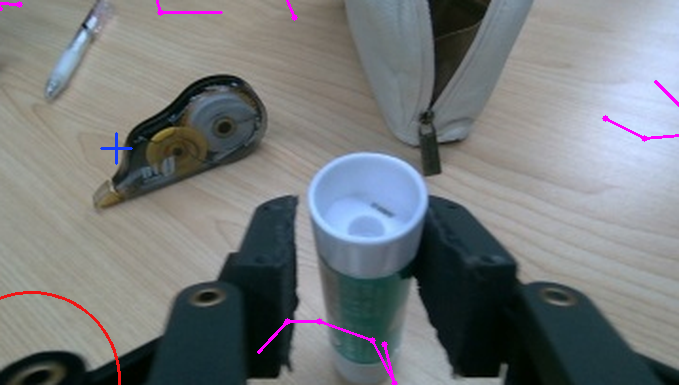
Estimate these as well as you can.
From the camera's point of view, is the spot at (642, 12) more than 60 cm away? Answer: No
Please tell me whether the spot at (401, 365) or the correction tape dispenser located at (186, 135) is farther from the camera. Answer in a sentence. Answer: I think the correction tape dispenser located at (186, 135).
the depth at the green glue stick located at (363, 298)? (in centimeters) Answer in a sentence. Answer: The green glue stick located at (363, 298) sits about 9.2 cm away.
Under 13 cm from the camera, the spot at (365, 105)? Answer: No
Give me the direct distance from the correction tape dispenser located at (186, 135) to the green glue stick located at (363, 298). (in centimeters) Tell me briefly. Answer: Approximately 15.1 cm.
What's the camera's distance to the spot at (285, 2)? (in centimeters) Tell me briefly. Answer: Roughly 36.1 cm from the viewpoint.
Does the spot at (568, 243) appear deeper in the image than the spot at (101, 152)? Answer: No
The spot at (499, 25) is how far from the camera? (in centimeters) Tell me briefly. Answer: Close to 18.5 cm.
